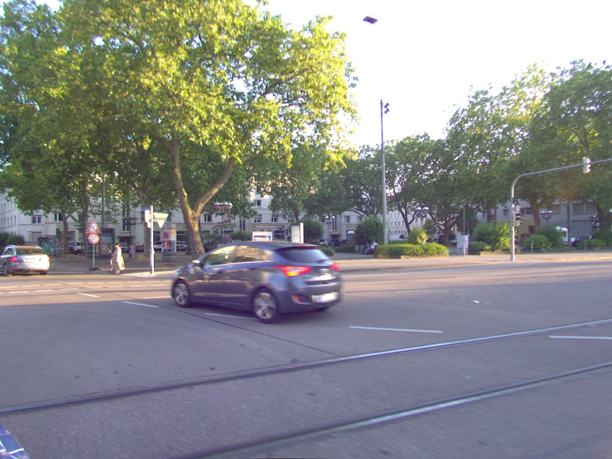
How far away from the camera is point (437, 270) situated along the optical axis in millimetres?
21560

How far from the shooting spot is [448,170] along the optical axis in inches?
2313

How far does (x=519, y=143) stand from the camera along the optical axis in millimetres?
55952

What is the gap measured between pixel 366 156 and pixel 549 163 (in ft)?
95.9

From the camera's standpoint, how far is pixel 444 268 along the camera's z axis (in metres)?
22.3

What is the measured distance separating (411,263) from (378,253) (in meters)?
4.28

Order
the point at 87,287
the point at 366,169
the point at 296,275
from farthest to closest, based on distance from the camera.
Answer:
1. the point at 366,169
2. the point at 87,287
3. the point at 296,275

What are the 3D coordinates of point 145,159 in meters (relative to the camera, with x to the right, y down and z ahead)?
(-11.24, -4.75, 26.23)

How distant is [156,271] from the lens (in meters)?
22.3

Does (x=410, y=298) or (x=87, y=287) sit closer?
(x=410, y=298)

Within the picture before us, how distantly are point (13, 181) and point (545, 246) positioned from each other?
160 feet

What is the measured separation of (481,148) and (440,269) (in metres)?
37.1

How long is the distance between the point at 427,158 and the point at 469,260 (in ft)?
121

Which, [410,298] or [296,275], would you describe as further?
[410,298]

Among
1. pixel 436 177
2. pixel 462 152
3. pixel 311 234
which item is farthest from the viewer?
pixel 436 177

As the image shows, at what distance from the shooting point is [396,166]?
62.6 metres

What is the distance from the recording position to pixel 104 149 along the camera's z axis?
2956 cm

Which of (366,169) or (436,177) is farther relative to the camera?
(436,177)

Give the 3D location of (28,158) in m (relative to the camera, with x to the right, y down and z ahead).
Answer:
(-19.11, -4.75, 25.40)

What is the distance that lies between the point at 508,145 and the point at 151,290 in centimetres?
4948

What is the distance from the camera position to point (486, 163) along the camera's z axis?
60.4 metres

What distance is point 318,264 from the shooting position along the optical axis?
6.11 metres

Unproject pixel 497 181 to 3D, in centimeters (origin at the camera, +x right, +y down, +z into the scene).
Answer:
(2413, -596, 4950)
